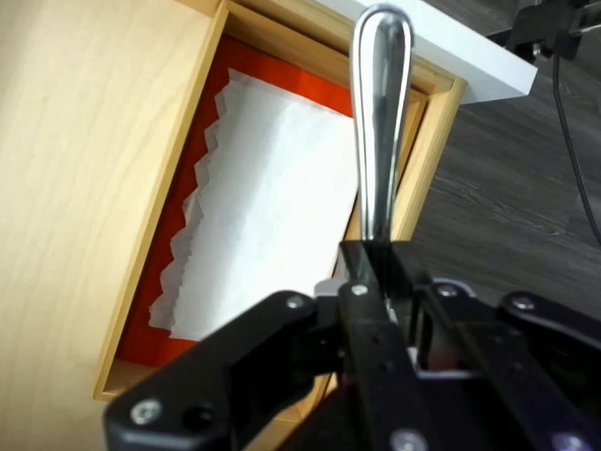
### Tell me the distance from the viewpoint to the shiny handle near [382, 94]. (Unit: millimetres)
Depth: 163 millimetres.

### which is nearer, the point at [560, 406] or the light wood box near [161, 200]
I'd say the point at [560, 406].

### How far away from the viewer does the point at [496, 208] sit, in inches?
That's 53.3 inches.

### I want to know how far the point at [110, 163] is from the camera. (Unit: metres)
It's 0.321 metres away.

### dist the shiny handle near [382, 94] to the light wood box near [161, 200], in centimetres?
Approximately 15.7 centimetres.

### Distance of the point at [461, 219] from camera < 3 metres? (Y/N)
Y

